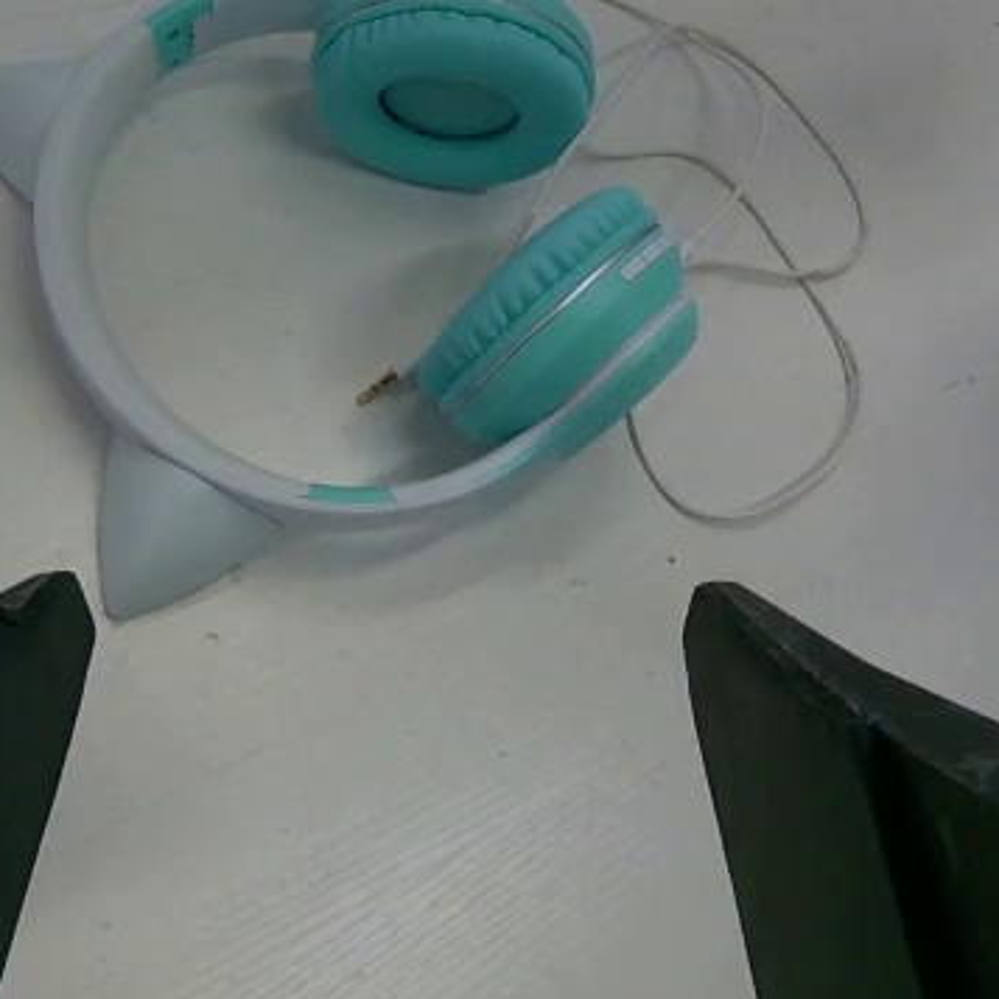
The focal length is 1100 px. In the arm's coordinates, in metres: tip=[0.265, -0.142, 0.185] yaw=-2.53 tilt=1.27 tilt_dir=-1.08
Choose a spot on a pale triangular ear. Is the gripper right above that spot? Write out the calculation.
Pale triangular ear: at (4, 104)
Where the gripper would land: (179, 749)
Error right in the image: about -0.070 m
Error up in the image: about 0.188 m
Image right, in the arm's axes = (cos(yaw), sin(yaw)) = (cos(-2.53), sin(-2.53)) = (-0.819, -0.574)
Image up, in the arm's axes = (-sin(yaw), cos(yaw)) = (0.574, -0.819)
Move = error right * image right + error up * image up = -0.070 * (-0.819, -0.574) + 0.188 * (0.574, -0.819) = (0.165, -0.114) m
New position = tip + move = (0.265, -0.142) + (0.165, -0.114) = (0.430, -0.256) m
Distance to move = sqrt(0.165^2 + (-0.114)^2) = 0.201 m
Lined up (within 0.02 m)? 0.201 >= 0.02, so no
